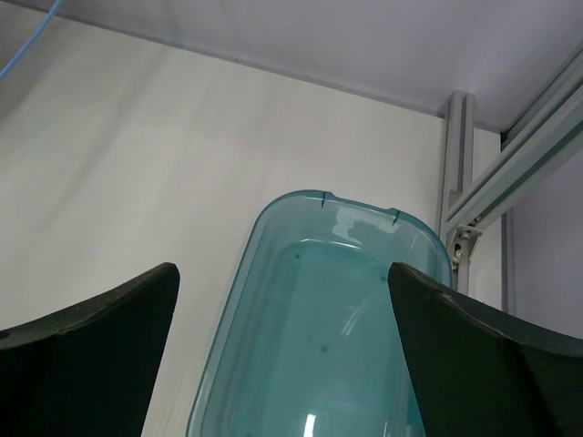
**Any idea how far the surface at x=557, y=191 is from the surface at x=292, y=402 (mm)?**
477 millimeters

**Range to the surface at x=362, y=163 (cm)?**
I'd say 61.0 centimeters.

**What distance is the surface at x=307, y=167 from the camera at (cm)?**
Estimated at 59.6 centimeters.

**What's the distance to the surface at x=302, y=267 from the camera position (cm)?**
The surface at x=302, y=267 sits about 51.0 centimeters away.

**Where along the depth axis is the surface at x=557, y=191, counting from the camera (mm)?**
I'd say 516 millimeters.

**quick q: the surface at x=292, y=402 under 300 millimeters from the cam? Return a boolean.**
false

